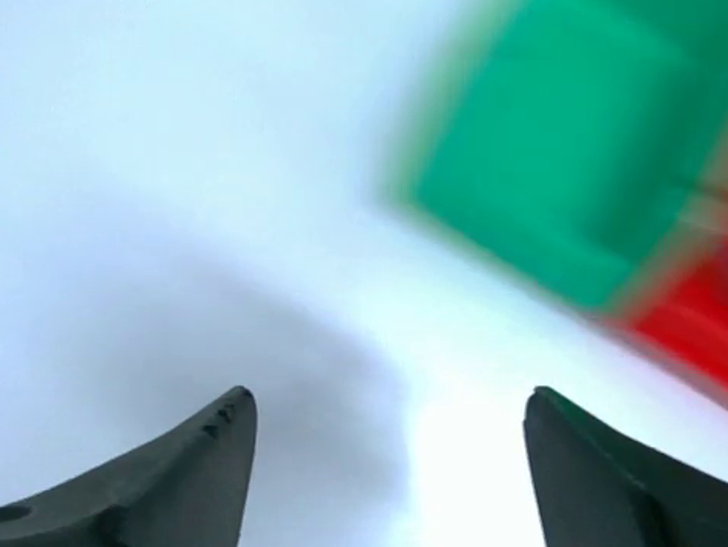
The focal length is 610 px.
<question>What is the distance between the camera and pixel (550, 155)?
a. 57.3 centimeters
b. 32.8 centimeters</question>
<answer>b</answer>
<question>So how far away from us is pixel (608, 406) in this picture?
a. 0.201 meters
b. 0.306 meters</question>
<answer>b</answer>
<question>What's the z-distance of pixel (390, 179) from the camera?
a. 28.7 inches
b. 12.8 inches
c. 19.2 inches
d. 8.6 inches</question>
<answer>b</answer>
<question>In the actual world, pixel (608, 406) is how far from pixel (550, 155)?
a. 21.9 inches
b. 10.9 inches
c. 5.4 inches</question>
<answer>c</answer>
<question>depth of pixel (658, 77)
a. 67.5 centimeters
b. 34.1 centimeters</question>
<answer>b</answer>
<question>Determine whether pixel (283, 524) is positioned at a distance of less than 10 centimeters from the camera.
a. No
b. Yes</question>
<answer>a</answer>
